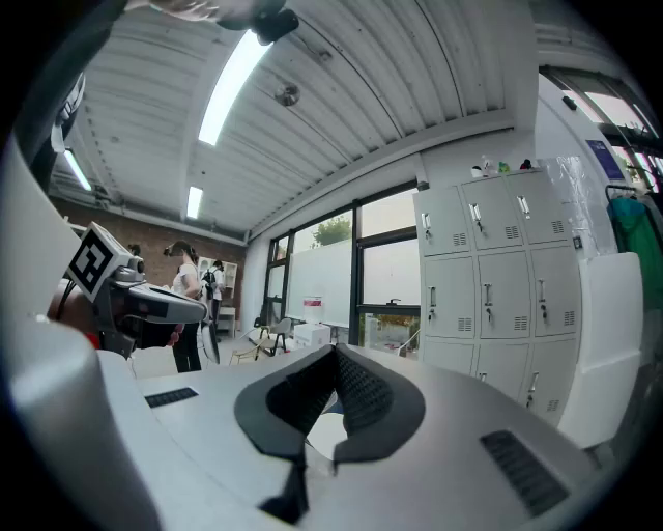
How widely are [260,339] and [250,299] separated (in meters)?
1.676

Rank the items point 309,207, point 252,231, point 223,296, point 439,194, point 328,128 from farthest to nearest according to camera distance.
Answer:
1. point 252,231
2. point 223,296
3. point 309,207
4. point 328,128
5. point 439,194

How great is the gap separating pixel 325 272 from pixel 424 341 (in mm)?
1885

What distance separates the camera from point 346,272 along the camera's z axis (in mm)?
2228

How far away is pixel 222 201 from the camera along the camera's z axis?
2.760 meters

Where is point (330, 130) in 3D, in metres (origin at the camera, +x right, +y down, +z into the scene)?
(-0.047, -1.592, 1.479)

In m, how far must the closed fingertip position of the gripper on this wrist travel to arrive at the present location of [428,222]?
1.026

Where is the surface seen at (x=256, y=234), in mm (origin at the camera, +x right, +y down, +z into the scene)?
(-2110, -866, 3901)

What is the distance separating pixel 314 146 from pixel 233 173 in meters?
1.412

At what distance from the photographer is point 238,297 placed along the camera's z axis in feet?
13.069

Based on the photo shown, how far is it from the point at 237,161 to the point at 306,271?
2.117m

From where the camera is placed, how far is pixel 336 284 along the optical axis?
7.612ft

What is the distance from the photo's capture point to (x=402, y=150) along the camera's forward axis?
1.457m

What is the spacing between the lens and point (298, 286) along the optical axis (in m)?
2.927

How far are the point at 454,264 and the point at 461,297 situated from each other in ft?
0.589

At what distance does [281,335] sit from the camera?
224.1 centimetres

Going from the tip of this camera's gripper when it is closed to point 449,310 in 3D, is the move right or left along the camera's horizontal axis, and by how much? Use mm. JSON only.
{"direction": "right", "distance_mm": 623}

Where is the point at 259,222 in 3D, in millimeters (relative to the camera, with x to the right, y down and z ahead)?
(-1962, -1162, 3757)

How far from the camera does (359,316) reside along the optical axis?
197.6cm

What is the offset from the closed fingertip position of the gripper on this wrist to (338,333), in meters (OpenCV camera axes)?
(0.053, 0.902, 2.050)

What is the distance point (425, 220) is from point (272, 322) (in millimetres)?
3624

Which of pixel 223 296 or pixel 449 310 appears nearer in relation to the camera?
pixel 449 310

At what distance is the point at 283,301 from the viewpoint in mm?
3108

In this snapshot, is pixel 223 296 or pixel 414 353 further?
pixel 223 296

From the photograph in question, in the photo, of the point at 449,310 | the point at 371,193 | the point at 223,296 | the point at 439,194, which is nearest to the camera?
the point at 449,310

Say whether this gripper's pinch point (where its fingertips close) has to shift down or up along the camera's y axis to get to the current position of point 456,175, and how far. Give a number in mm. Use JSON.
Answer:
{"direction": "up", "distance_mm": 955}
